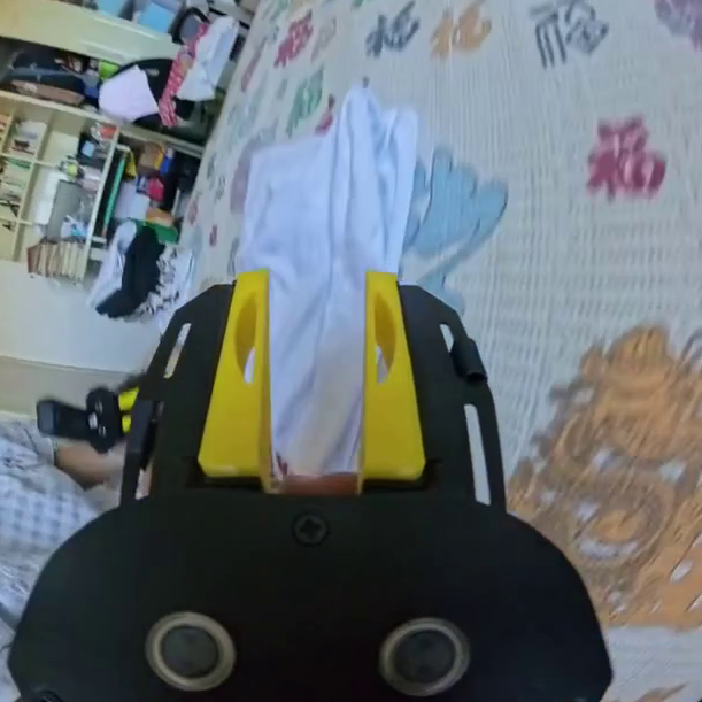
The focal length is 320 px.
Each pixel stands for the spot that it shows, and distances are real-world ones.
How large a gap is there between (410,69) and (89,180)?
2.715m

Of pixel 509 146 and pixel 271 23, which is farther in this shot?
pixel 271 23

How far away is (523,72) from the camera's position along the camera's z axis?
0.513ft

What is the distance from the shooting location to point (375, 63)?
267 mm

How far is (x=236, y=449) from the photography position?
6.6 cm

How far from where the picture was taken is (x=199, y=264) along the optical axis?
696 millimetres

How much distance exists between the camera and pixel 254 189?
472 millimetres

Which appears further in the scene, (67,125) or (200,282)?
(67,125)

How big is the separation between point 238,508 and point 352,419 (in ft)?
0.757

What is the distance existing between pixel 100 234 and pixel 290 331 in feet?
8.334

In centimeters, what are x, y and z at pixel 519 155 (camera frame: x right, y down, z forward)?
(11.7, -12.1, 17.2)

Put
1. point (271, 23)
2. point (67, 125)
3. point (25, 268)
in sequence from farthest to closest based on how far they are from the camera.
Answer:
point (25, 268) > point (67, 125) > point (271, 23)

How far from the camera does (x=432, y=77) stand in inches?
8.42

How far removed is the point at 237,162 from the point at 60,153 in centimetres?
282.3

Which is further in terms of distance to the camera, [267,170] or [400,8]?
[267,170]

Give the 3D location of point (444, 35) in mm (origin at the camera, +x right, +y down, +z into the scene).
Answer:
(100, -282, 197)

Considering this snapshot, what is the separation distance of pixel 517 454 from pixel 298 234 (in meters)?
0.318

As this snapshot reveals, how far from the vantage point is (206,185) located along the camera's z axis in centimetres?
75.8

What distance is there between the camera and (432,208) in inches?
8.91

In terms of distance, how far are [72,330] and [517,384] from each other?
11.006ft

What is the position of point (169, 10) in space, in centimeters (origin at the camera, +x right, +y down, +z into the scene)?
(-150.1, -280.4, 138.8)

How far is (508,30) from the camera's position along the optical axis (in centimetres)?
15.4

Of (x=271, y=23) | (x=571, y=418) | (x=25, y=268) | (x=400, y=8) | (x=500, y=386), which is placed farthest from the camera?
(x=25, y=268)
